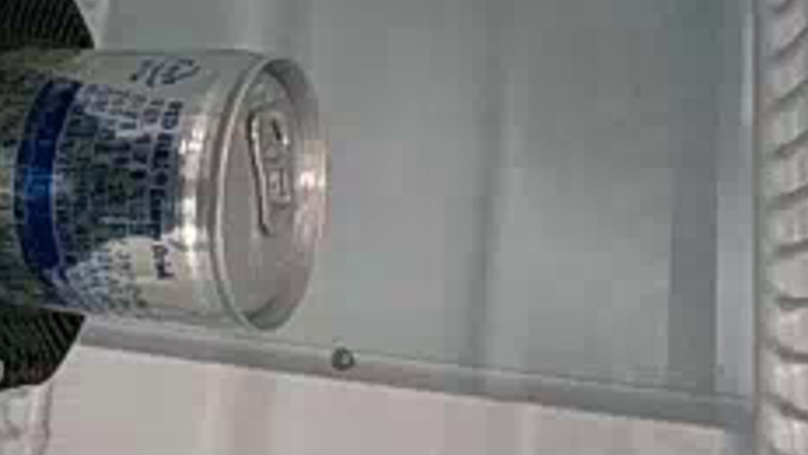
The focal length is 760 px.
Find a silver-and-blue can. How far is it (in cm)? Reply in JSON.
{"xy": [120, 187], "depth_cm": 12.9}
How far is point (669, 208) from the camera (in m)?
0.297
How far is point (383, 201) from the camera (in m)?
0.324
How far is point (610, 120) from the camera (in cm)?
30.7
